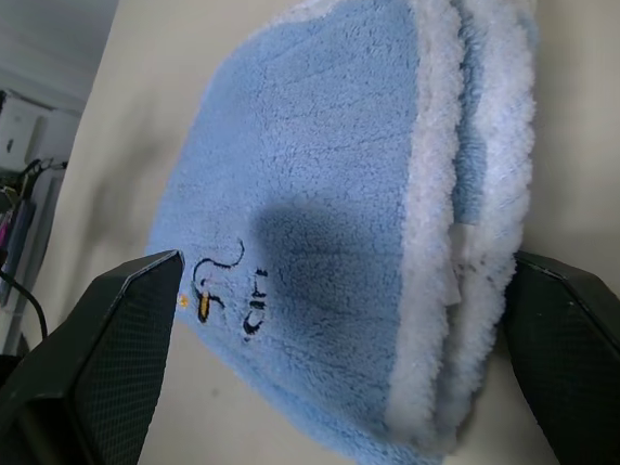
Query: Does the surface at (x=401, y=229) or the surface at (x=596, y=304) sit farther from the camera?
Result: the surface at (x=401, y=229)
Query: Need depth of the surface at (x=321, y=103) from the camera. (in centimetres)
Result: 11.3 centimeters
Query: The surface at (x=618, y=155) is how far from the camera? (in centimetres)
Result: 8.4 centimeters
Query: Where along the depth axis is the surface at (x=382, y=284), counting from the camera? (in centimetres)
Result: 8.7 centimeters
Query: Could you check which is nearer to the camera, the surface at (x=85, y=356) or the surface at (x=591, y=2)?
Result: the surface at (x=85, y=356)
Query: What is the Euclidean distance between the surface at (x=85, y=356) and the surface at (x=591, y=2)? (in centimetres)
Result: 11.8 centimeters
